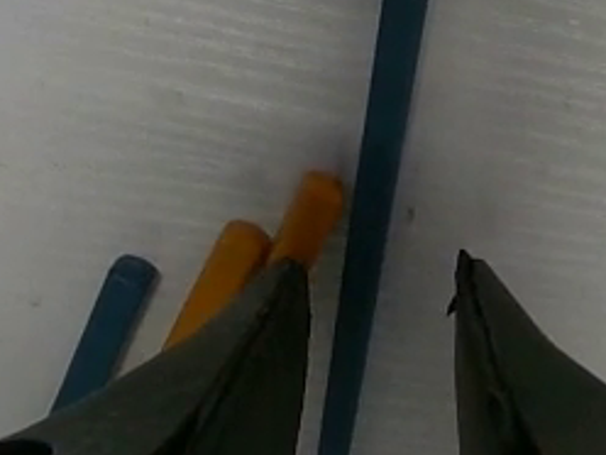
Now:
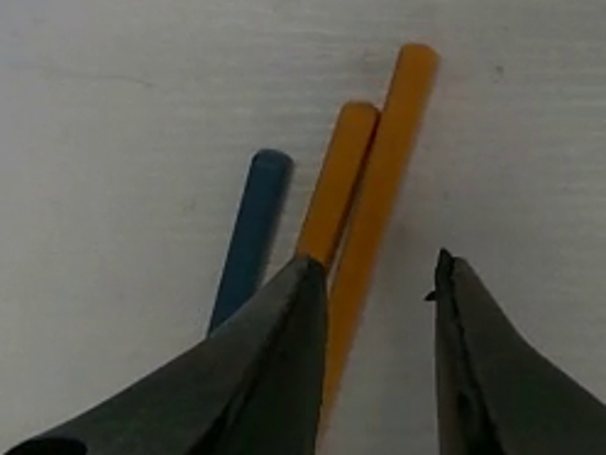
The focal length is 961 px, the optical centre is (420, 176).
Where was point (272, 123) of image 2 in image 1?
[139, 228]
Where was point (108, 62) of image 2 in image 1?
out of view
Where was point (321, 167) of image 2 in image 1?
[193, 284]
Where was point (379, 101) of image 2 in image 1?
[272, 226]
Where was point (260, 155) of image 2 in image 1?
[121, 261]
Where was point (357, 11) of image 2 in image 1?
[255, 119]
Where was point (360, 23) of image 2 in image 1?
[257, 133]
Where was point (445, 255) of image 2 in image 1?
moved
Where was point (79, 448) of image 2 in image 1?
on the gripper
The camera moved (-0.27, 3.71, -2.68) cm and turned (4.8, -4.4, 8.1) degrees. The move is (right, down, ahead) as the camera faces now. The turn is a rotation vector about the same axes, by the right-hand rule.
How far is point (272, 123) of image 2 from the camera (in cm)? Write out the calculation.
Same point in image 1: (139, 228)
Lens distortion: small
Without the rotation = (139, 228) rotated by (-4.8, 4.4, -8.1) degrees = (231, 341)
Disparity in y = 341 - 123 = 218 px
Pixels from centre = 341 - 176 = 165 px
Depth = (focal length * move down - pixels from centre * move ahead) / disparity = (961 * 3.71 - 165 * (-2.68)) / 218 = (3565.31 - (-442.2)) / 218 = 4007.51 / 218 = 18.4 cm
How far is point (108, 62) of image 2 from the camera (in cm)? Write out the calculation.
Same point in image 1: out of view, so can't triangulate
Depth by eye ~ 18.2 cm
